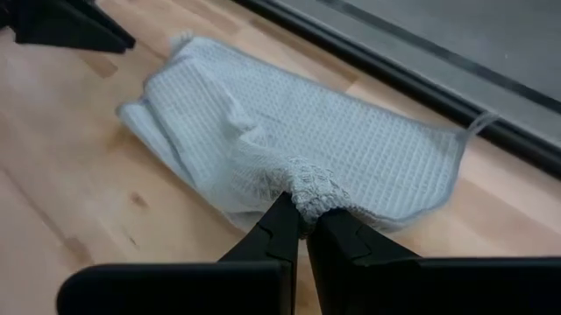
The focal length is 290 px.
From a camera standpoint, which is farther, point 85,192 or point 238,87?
point 238,87

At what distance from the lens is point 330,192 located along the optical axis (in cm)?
9.1

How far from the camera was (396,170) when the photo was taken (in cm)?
28.3

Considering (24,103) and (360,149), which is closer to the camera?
(360,149)

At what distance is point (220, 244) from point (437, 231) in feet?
0.646

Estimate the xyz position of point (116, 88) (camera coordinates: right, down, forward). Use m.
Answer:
(-0.200, -0.083, 0.351)

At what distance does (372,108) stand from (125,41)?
27.0 cm

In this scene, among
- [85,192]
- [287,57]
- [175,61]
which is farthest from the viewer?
[287,57]

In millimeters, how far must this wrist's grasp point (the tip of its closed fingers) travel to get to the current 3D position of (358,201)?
177

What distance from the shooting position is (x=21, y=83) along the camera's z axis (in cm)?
36.3

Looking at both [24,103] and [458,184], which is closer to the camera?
[458,184]

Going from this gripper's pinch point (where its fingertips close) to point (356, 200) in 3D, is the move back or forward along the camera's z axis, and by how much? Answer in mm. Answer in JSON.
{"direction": "forward", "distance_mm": 163}

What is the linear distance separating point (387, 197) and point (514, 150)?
0.139 meters

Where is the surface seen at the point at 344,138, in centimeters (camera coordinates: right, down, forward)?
(7.0, -1.9, 30.2)

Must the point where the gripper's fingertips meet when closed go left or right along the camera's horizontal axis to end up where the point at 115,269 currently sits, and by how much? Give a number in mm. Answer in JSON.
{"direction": "left", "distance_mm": 31}

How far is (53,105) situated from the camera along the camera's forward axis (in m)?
0.344

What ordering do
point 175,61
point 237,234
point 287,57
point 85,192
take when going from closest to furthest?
1. point 237,234
2. point 85,192
3. point 175,61
4. point 287,57

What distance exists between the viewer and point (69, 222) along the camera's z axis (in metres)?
0.275

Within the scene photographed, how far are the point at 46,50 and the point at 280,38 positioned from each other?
12.74 inches

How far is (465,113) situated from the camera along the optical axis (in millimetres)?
292

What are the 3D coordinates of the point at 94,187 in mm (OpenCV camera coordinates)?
(-189, 32, 291)

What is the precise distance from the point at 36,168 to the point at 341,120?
33.4 centimetres

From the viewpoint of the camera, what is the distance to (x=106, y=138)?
31.8 cm

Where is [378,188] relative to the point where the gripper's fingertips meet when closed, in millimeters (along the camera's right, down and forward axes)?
(86, 13, 167)

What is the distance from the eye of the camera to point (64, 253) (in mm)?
262

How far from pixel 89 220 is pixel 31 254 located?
56 millimetres

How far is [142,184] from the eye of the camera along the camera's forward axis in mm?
291
